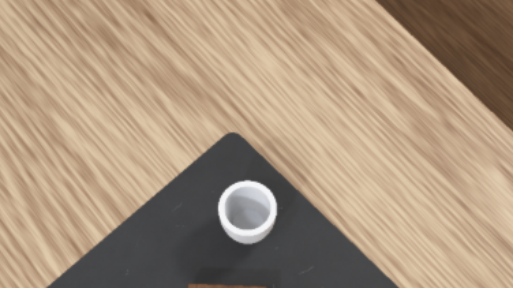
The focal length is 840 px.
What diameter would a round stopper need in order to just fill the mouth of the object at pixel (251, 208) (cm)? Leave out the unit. 4.0
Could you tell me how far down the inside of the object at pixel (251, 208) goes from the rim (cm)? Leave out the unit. 4.2
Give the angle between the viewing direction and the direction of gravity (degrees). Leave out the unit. 24
